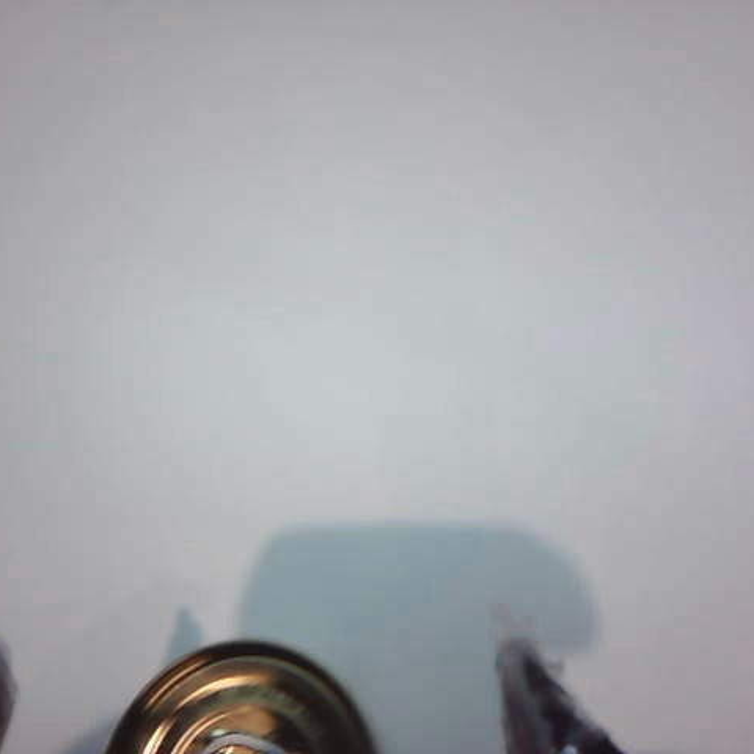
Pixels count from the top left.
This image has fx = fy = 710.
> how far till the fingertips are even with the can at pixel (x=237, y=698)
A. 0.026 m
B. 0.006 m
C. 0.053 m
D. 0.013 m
A
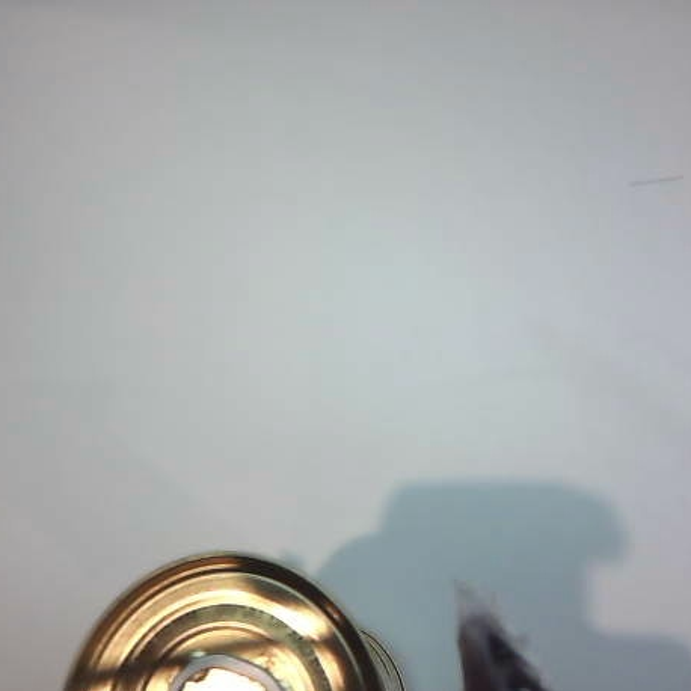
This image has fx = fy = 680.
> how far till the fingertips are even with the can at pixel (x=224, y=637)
0.015 m.
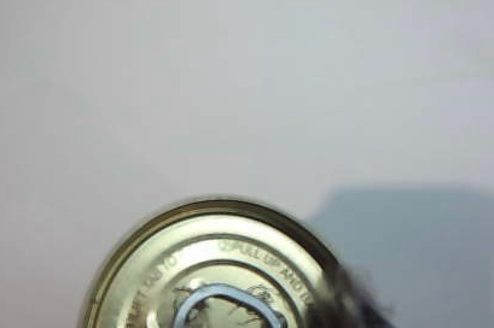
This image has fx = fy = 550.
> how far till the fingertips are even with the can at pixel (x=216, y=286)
0.009 m.
